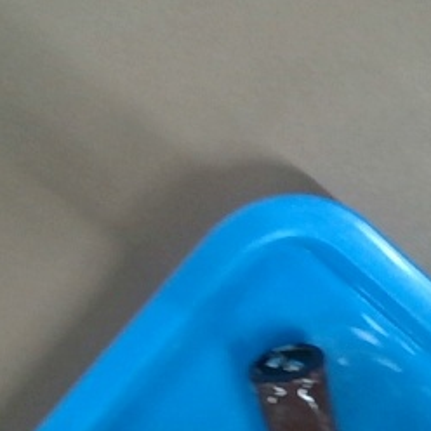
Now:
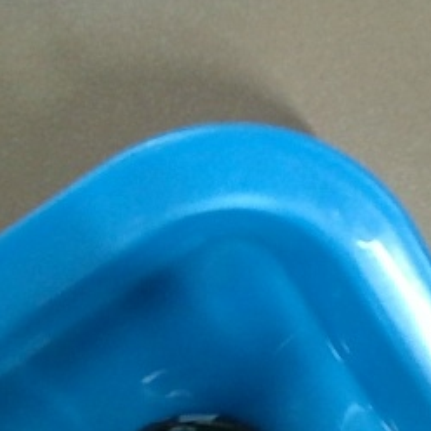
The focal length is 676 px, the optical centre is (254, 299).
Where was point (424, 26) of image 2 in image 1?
[356, 104]
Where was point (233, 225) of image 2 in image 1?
[278, 244]
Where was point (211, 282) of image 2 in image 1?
[274, 270]
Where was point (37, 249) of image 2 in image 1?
[189, 281]
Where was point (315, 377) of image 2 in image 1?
[345, 308]
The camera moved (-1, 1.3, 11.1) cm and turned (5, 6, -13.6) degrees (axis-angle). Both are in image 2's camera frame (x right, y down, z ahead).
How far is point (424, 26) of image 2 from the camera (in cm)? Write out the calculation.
Match in image 1: (356, 104)
Lens distortion: small
Without the rotation = (356, 104) rotated by (-5, -6, 13.6) degrees = (318, 188)
Shift in y = 188 - 26 = 162 px
Pixels from centre = 188 - 299 = -111 px
Depth = (focal length * move down - pixels from centre * move ahead) / shift = (676 * 1.3 - (-111) * 11.1) / 162 = (878.8 - (-1232.1)) / 162 = 2110.9 / 162 = 13.0 cm
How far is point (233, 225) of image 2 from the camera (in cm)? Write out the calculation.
Match in image 1: (278, 244)
Lens distortion: small
Without the rotation = (278, 244) rotated by (-5, -6, 13.6) degrees = (213, 301)
Shift in y = 301 - 225 = 76 px
Pixels from centre = 301 - 299 = 2 px
Depth = (focal length * move down - pixels from centre * move ahead) / shift = (676 * 1.3 - 2 * 11.1) / 76 = (878.8 - 22.2) / 76 = 856.6 / 76 = 11.3 cm
